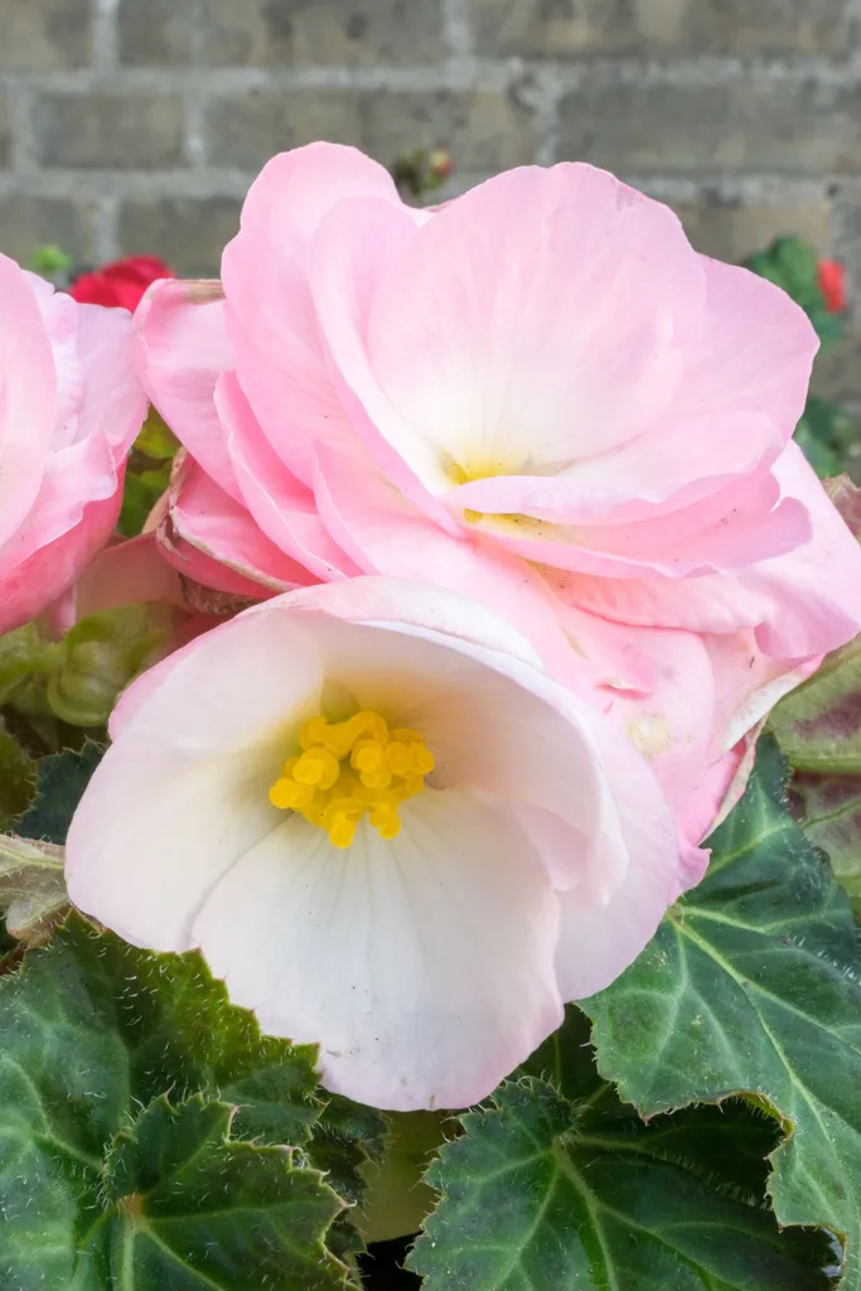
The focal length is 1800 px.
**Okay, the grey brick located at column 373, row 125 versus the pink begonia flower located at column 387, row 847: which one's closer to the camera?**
pink begonia flower

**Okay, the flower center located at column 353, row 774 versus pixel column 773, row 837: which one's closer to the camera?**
flower center located at column 353, row 774

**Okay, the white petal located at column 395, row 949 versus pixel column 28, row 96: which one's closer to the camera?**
white petal located at column 395, row 949

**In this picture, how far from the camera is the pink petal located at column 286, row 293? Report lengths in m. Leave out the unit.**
0.244

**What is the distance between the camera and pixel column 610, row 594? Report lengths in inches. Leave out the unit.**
9.7

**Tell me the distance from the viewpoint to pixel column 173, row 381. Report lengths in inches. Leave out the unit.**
9.8

